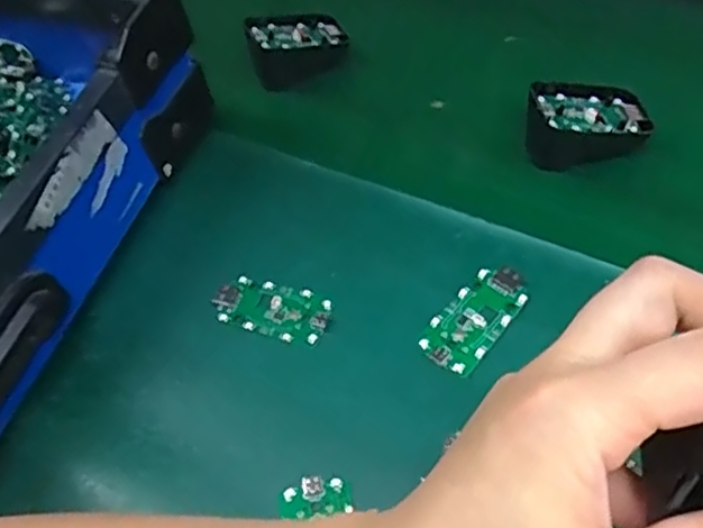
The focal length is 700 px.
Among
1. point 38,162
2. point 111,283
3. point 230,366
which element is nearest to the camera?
point 38,162

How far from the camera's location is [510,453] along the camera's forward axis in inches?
6.00

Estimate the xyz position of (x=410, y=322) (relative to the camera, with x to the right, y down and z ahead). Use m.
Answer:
(0.030, 0.030, 0.357)

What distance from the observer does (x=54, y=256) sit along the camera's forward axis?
348 millimetres

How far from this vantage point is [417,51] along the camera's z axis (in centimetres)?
142.8

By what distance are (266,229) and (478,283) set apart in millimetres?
129

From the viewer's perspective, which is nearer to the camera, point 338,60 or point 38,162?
point 38,162

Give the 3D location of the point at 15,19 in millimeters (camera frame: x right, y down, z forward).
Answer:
(-240, -174, 499)

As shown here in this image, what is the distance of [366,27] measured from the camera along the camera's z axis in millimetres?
1334

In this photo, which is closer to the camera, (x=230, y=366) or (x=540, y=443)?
(x=540, y=443)

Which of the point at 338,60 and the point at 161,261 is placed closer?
the point at 161,261

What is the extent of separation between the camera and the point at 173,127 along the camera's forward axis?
0.424 m

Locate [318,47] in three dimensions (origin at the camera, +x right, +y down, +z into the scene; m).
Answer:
(-0.023, -0.151, 0.488)

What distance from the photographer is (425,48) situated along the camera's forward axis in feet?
4.701

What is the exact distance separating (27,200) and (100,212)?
0.061 metres

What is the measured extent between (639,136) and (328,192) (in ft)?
0.603

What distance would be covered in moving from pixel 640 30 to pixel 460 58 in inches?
21.06

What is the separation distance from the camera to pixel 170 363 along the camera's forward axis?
1.200 ft

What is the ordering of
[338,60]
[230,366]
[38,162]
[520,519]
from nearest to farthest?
1. [520,519]
2. [38,162]
3. [230,366]
4. [338,60]

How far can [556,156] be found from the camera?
0.400 metres

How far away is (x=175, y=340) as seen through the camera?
373 mm

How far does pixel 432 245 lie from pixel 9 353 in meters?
0.218

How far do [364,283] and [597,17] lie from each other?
1405 millimetres
